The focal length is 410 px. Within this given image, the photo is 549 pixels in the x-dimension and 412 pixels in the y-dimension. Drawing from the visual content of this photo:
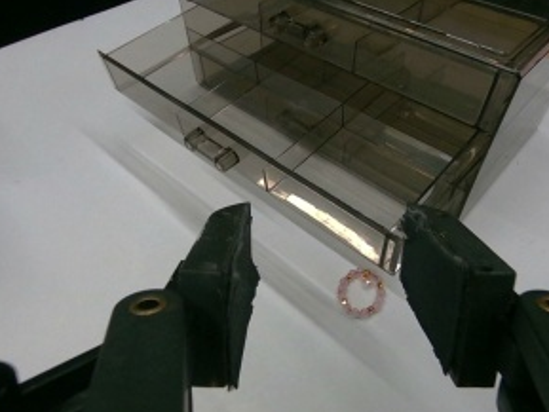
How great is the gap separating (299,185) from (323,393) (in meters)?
0.094

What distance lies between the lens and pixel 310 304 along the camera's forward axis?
0.210 meters

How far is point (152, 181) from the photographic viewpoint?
0.275m

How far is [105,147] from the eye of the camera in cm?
30.1

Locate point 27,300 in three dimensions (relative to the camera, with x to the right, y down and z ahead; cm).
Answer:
(-13.0, 5.0, 22.2)

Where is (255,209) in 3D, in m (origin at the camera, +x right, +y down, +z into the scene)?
(-0.011, 0.002, 0.254)

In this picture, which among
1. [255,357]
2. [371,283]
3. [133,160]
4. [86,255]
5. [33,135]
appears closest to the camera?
[255,357]

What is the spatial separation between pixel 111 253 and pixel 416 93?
18.6cm

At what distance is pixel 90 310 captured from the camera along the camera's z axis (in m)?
0.216

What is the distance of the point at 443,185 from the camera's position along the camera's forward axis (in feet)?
0.608

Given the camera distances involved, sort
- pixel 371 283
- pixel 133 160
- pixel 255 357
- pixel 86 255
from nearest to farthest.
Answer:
pixel 255 357 → pixel 371 283 → pixel 86 255 → pixel 133 160

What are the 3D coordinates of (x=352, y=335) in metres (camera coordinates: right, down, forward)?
(0.038, 0.063, 0.198)

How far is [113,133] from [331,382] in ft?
0.765

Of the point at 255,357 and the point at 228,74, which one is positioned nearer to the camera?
the point at 255,357

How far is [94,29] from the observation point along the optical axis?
0.420 meters

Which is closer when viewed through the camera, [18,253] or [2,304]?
[2,304]

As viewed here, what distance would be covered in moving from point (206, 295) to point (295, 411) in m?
0.130

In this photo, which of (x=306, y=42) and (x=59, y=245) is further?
(x=59, y=245)

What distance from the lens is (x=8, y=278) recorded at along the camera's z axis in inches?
9.14

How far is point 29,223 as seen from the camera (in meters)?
0.257

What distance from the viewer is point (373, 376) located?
0.605 ft

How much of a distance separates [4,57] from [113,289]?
0.975ft

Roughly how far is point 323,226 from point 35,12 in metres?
0.428
